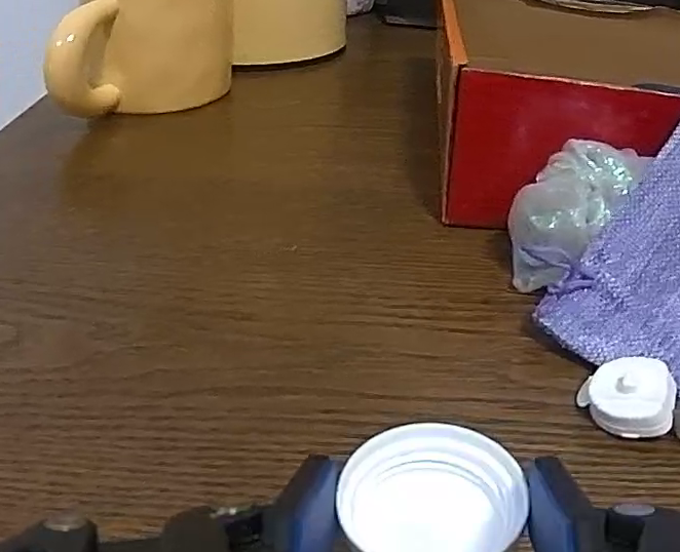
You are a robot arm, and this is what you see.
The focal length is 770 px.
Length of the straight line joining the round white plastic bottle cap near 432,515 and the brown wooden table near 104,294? Roughly 17.5 cm.
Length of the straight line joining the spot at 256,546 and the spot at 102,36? Roughly 37.5 cm.
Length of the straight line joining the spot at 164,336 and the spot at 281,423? Roughly 6.0 cm.
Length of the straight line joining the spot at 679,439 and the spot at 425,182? Roughly 18.8 cm.
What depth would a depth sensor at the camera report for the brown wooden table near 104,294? About 27.8 cm from the camera.
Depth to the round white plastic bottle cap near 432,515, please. Around 14.5 cm.
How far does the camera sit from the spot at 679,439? 21.4 cm or so.
